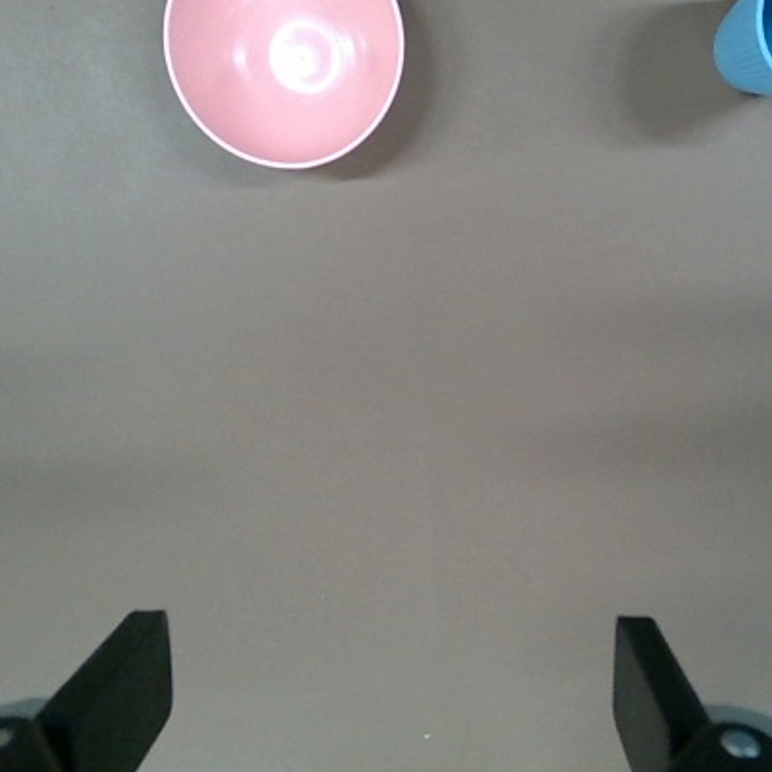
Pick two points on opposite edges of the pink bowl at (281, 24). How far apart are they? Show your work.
Real size ~ 13.6 cm
Opposite edges: (164, 39), (402, 39)
Size in the image = 402 - 164 = 238 px
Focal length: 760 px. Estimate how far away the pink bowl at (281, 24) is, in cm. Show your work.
Distance from the camera = focal length * real size / size in the image = 760 * 13.6 / 238 = 43.4 cm
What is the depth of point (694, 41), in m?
0.47
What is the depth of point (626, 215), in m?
0.50
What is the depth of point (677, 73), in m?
0.47
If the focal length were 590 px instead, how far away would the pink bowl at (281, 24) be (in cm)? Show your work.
Distance from the camera = focal length * real size / size in the image = 590 * 13.6 / 238 = 33.7 cm
